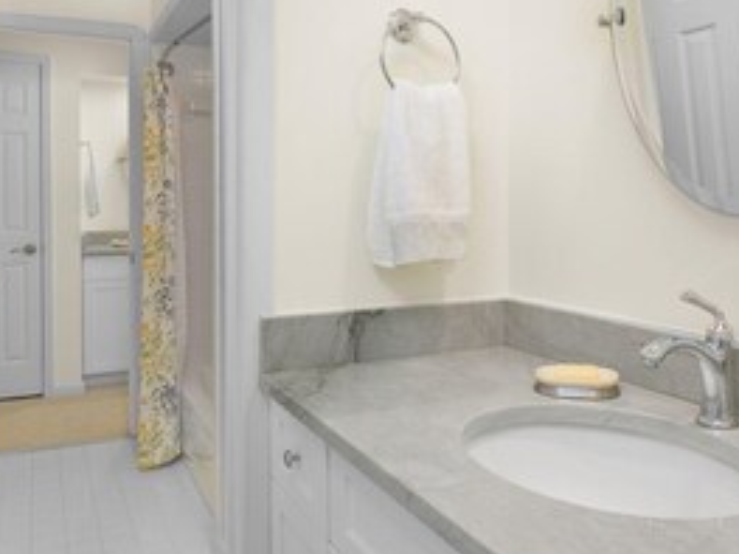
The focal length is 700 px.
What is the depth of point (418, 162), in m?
1.396
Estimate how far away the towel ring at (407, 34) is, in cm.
146.3
